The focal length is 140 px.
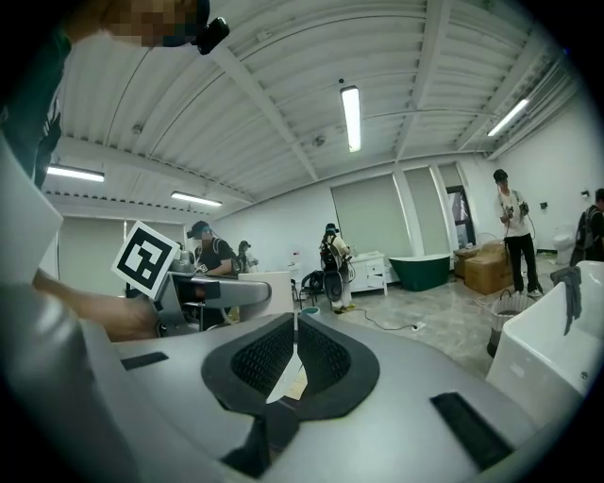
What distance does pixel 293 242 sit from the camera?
11.639ft

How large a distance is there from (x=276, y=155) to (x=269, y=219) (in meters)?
1.786

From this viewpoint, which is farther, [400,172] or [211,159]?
[400,172]

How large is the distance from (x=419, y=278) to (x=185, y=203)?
18.280 feet

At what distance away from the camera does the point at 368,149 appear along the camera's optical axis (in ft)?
8.148

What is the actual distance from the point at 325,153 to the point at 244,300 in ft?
9.872

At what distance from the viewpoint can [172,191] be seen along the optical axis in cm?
242.2

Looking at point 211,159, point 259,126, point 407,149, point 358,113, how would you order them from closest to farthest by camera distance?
point 358,113 → point 259,126 → point 211,159 → point 407,149

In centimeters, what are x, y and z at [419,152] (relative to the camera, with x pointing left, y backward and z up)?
(-266.3, -231.5, 200.2)

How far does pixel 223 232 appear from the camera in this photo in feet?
14.266

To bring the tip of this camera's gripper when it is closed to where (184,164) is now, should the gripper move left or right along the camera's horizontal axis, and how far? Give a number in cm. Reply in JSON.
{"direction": "left", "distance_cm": 194.7}

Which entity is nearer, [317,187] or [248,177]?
[248,177]

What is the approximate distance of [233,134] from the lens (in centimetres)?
163.4

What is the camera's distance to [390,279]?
107.52 inches

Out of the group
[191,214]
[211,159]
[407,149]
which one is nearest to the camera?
[211,159]

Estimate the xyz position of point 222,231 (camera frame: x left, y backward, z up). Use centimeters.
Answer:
(256.1, -436.6, 34.4)

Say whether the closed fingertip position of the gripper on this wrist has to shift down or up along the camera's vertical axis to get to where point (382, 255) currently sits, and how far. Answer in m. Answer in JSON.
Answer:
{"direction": "down", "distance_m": 0.199}

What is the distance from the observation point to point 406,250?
2806mm

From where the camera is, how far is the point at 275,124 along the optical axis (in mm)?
1461

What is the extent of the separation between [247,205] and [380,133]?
11.765 feet

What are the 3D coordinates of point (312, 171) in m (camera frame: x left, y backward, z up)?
(-0.267, -2.788, 1.476)

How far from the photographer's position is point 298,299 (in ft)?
10.154

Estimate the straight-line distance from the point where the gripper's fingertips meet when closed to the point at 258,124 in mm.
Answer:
2290

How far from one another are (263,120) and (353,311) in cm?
314.0

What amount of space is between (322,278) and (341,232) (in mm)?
1271

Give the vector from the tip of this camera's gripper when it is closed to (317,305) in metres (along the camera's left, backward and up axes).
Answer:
(-0.358, -2.599, -1.212)

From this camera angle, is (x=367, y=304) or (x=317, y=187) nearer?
(x=367, y=304)
